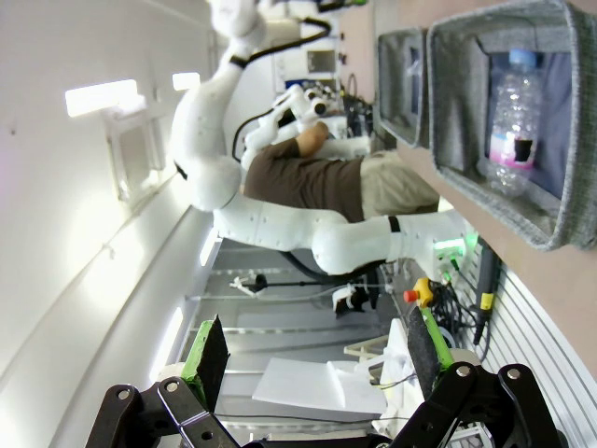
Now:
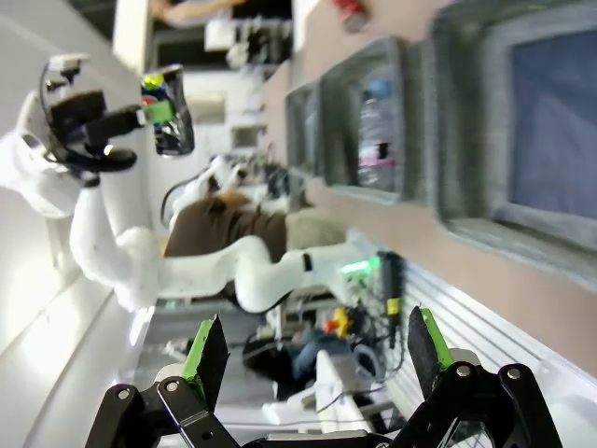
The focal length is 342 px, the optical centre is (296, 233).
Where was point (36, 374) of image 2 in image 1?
[98, 309]
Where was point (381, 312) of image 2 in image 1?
[472, 302]
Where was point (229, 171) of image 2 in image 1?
[307, 104]
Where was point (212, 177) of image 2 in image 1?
[288, 109]
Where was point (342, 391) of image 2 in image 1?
[411, 371]
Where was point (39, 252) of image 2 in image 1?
[101, 186]
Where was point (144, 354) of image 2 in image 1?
[212, 278]
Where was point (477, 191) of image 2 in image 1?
out of view
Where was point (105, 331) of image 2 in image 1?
[172, 259]
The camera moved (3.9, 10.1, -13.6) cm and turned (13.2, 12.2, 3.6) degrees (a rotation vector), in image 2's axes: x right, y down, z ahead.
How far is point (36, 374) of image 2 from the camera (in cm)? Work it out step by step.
In image 1: (98, 309)
Lens distortion: too large to triangulate
Depth by eye ≈ 168.1 cm
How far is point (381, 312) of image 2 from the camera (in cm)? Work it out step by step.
In image 1: (472, 302)
Lens distortion: too large to triangulate
Depth by eye ≈ 89.7 cm
